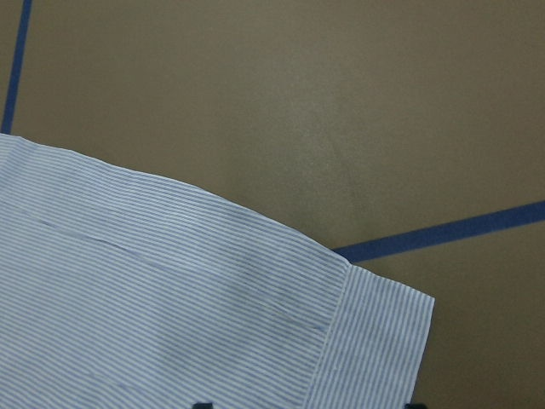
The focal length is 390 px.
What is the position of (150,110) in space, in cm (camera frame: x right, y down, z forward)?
(-8.7, -6.6, 27.8)

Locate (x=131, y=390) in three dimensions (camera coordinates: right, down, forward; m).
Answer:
(-0.074, 0.097, 0.204)

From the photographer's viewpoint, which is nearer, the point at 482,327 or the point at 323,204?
the point at 482,327

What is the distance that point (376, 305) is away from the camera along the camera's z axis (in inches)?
7.73

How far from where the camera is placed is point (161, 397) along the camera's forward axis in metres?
0.20

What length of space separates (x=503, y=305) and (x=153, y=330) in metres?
0.18

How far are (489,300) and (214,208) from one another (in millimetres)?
153

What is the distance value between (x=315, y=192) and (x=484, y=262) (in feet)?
0.31

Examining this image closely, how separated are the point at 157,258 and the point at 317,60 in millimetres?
164

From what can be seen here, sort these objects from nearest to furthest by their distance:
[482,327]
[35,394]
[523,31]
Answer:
1. [482,327]
2. [35,394]
3. [523,31]

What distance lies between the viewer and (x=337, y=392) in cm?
18.4

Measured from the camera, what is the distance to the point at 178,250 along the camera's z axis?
9.02 inches

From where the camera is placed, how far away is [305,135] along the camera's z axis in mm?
243

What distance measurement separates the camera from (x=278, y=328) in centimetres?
20.2

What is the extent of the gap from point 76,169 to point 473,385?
0.27 m

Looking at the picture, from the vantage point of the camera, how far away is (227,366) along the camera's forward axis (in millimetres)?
199

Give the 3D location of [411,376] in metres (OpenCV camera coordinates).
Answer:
(0.064, 0.080, 0.182)

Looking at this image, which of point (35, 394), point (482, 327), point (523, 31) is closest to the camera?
point (482, 327)

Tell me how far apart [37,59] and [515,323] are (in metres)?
0.38

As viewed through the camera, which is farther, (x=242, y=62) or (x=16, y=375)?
(x=242, y=62)

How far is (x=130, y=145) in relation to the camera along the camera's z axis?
0.27 metres

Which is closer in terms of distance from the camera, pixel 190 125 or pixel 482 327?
pixel 482 327

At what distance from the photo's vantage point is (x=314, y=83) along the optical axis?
0.843ft
